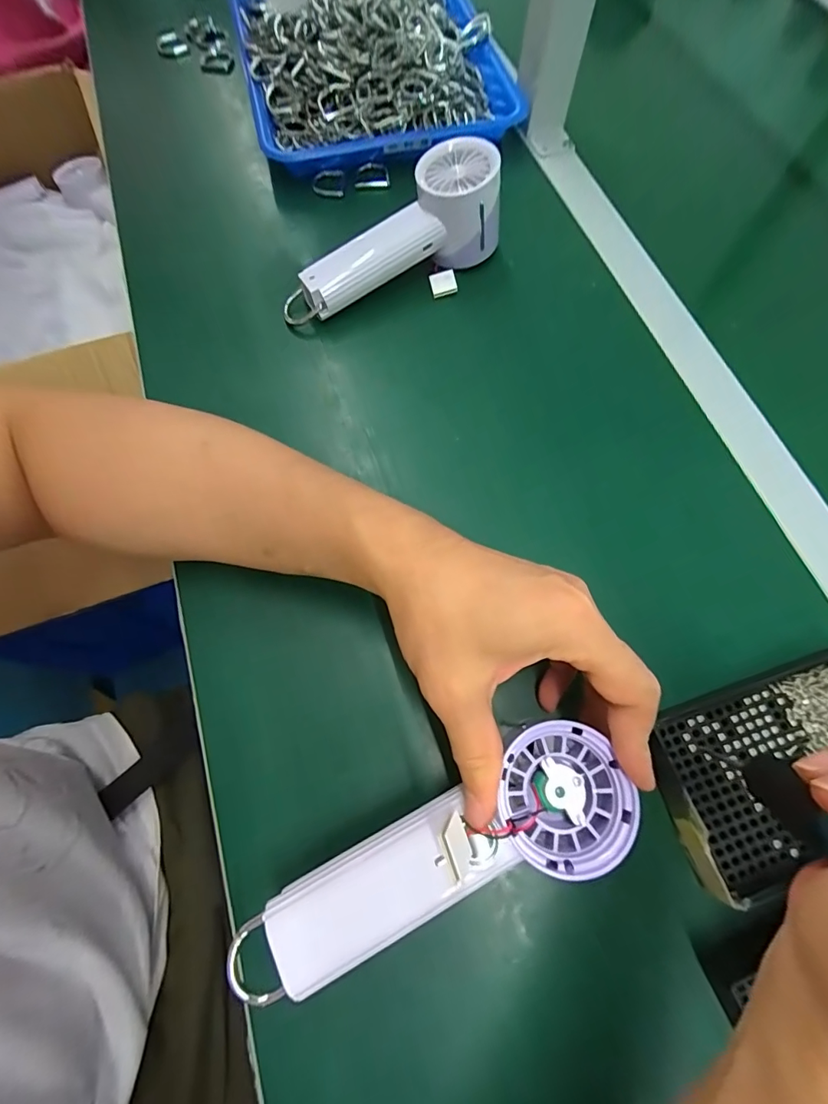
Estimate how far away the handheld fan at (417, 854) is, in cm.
20.0
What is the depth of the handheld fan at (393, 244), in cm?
34.7
